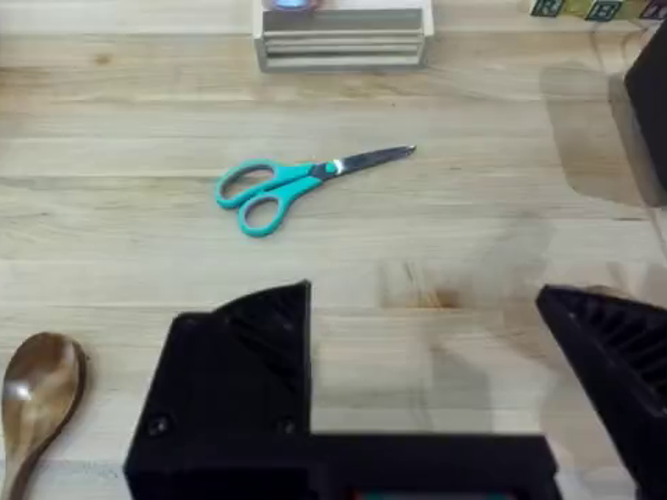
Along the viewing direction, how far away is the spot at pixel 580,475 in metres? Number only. 0.437
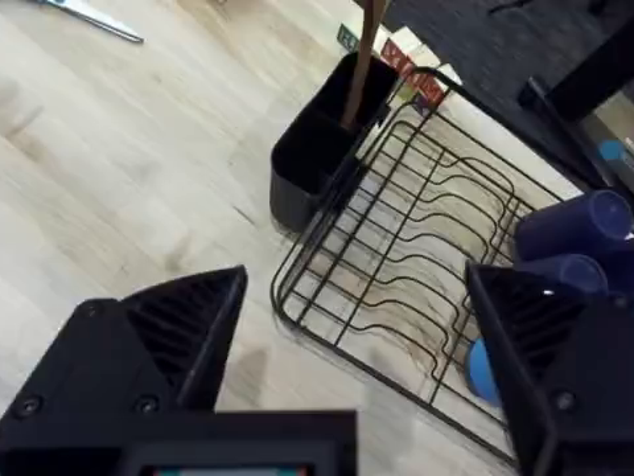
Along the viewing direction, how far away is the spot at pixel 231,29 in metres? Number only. 0.562
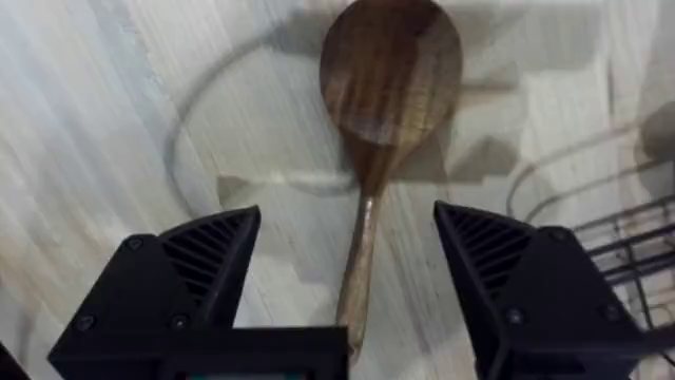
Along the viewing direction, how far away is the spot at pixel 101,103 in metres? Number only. 0.221
